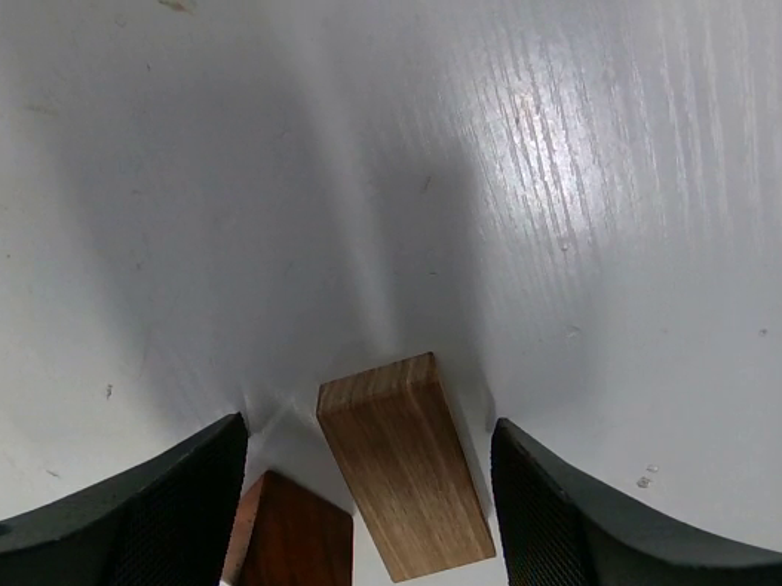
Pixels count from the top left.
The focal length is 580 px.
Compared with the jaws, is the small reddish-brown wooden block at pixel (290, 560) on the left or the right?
left

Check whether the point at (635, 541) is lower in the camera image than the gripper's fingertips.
yes

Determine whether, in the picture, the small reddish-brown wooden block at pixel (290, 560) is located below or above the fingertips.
below

